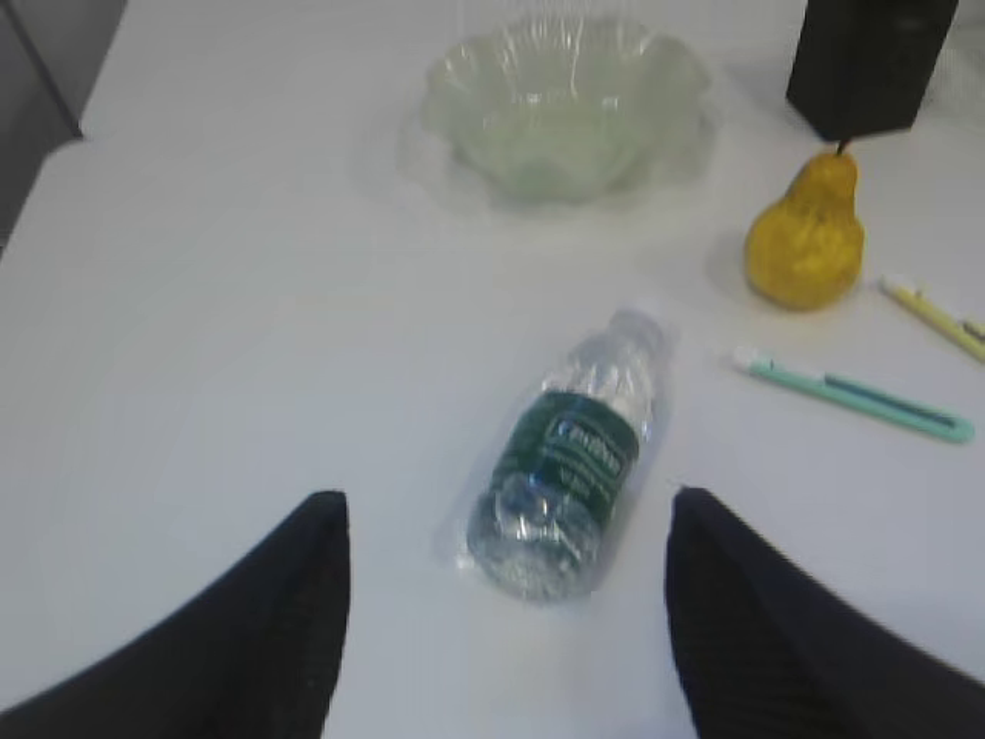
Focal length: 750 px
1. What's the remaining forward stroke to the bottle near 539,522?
18.3 cm
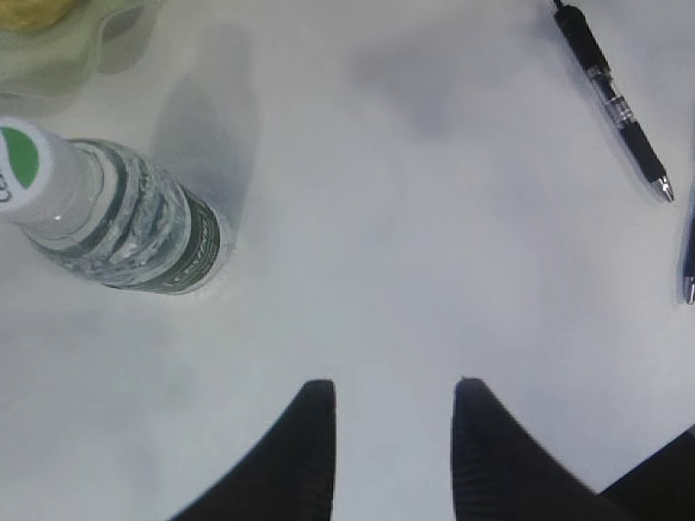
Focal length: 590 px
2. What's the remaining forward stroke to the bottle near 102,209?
11.7 cm
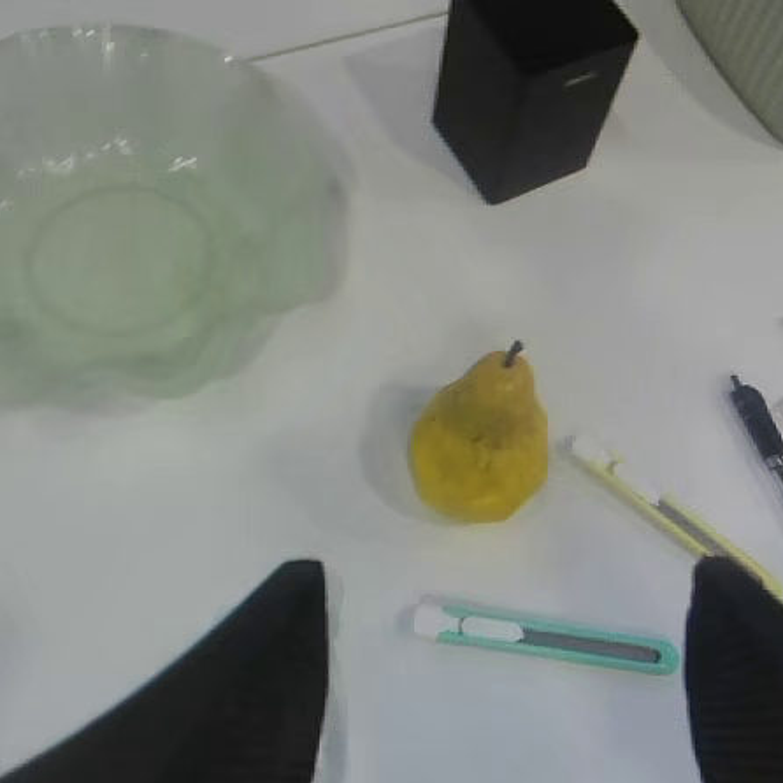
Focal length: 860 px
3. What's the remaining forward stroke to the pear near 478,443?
24.7 cm
